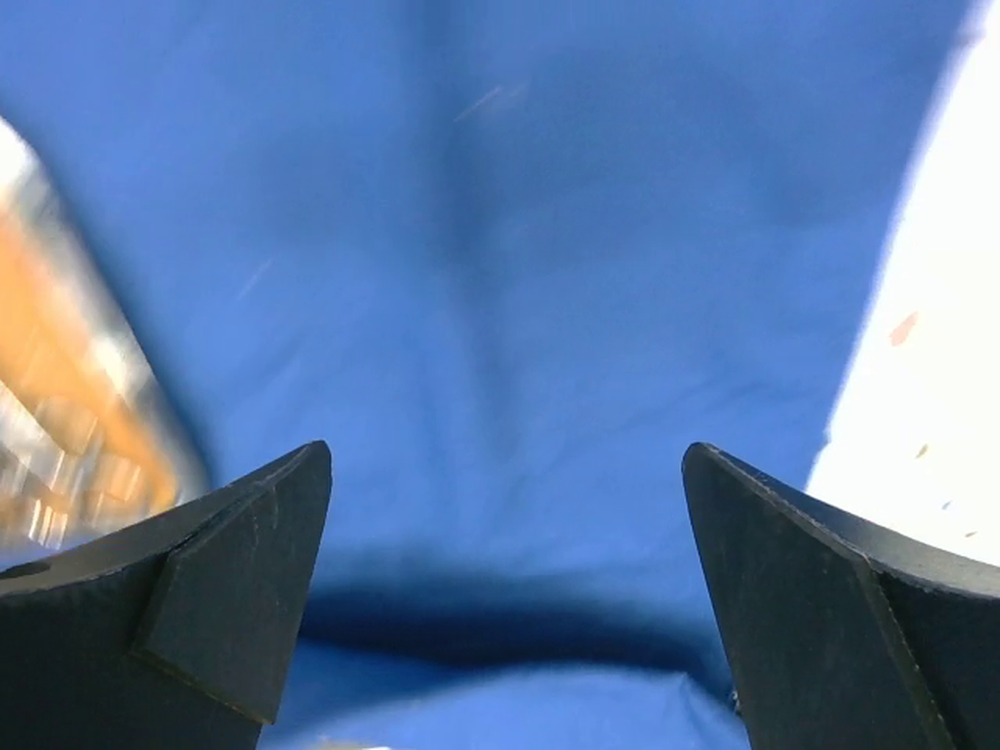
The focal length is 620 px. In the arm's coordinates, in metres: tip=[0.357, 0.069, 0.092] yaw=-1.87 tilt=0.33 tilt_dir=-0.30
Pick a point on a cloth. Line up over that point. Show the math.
Cloth: pixel (508, 249)
Spot straight below the gripper: (509, 314)
Offset right in the picture ≈ 0.000 m
Offset up in the picture ≈ 0.025 m
Picture right, in the arm's axes = (cos(yaw), sin(yaw)) = (cos(-1.87), sin(-1.87)) = (-0.295, -0.956)
Picture up, in the arm's axes = (-sin(yaw), cos(yaw)) = (0.956, -0.295)
Move = offset right × picture right + offset up × picture up = 0.000 × (-0.295, -0.956) + 0.025 × (0.956, -0.295) = (0.024, -0.007) m
Target = tip + move = (0.357, 0.069) + (0.024, -0.007) = (0.381, 0.062) m
Length of the move = √(0.024² + (-0.007)²) = 0.025 m
Lined up to begin with (within 0.02 m)? 0.025 ≥ 0.02, so no
